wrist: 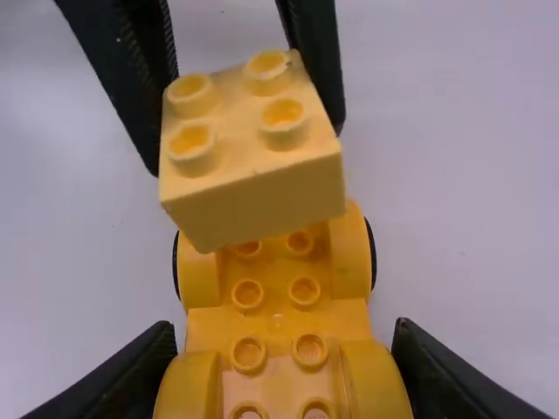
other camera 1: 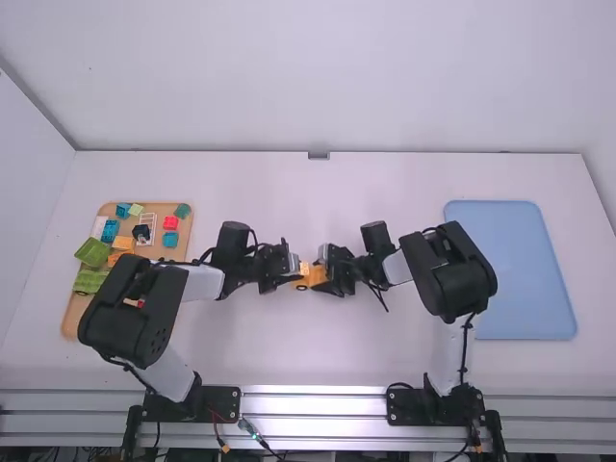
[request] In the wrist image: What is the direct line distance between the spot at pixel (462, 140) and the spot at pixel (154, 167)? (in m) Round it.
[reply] Roughly 0.15 metres in a straight line.
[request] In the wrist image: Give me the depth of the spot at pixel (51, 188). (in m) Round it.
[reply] That's 0.16 metres.
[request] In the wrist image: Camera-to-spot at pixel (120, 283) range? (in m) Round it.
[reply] 0.13 metres, roughly.
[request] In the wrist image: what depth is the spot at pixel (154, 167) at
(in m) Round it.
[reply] About 0.07 metres from the camera.
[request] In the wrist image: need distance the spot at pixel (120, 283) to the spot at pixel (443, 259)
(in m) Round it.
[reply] It's about 0.12 metres.
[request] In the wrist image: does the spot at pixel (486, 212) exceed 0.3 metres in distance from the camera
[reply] No
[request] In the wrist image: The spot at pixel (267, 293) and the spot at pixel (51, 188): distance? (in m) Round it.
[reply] Just about 0.13 metres.
